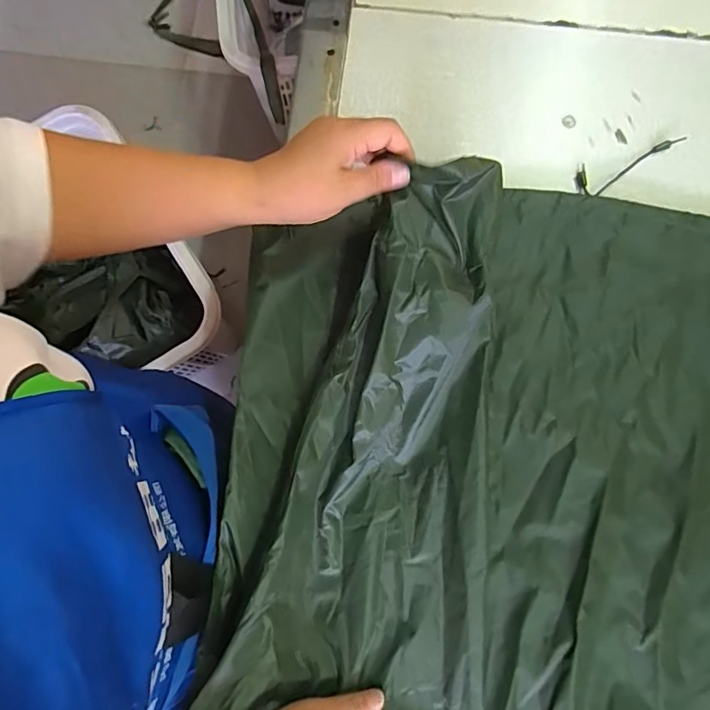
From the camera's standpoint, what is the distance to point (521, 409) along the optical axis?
443 millimetres

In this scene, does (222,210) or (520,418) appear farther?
(520,418)

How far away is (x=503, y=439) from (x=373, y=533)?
0.145m

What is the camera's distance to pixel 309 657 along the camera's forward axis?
1.392 ft

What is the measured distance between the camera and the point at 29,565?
0.563ft

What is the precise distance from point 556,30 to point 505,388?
0.397m

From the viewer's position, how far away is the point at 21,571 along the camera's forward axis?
168 mm

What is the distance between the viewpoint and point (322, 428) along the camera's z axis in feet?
1.353

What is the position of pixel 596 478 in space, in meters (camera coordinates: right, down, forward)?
(0.212, 0.109, 0.423)

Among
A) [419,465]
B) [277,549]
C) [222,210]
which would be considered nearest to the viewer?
[222,210]

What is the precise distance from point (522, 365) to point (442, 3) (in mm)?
406

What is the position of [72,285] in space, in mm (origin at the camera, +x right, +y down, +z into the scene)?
(-640, -156, 1090)

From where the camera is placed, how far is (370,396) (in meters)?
0.402

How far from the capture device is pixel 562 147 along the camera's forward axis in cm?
49.8

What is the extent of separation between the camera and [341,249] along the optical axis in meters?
0.458

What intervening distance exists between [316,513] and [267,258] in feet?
0.760

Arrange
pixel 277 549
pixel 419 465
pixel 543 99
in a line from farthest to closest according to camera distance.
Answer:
pixel 543 99 > pixel 419 465 > pixel 277 549

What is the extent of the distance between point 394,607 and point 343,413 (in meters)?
0.176

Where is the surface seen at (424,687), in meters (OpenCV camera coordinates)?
(0.060, 0.287, 0.416)

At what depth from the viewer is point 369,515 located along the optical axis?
0.420 m

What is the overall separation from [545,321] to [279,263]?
25.5 centimetres

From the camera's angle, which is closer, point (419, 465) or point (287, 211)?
point (287, 211)
